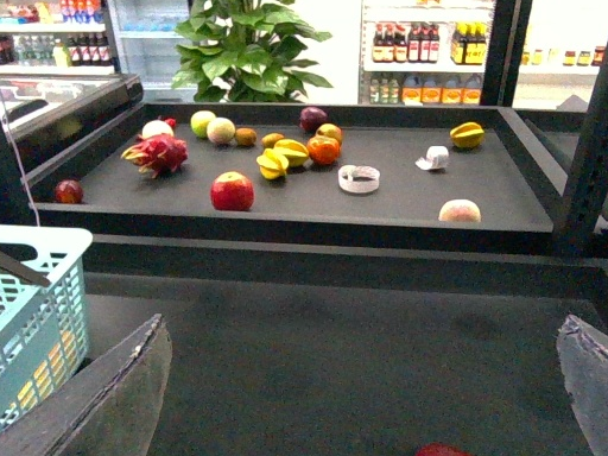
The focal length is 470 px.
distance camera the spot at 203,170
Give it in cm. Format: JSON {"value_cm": 120.8}
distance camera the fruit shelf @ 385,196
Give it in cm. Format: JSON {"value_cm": 108.1}
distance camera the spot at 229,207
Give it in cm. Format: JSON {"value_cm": 101.2}
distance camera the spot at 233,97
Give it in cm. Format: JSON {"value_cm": 223.1}
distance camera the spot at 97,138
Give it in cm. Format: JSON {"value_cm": 124.0}
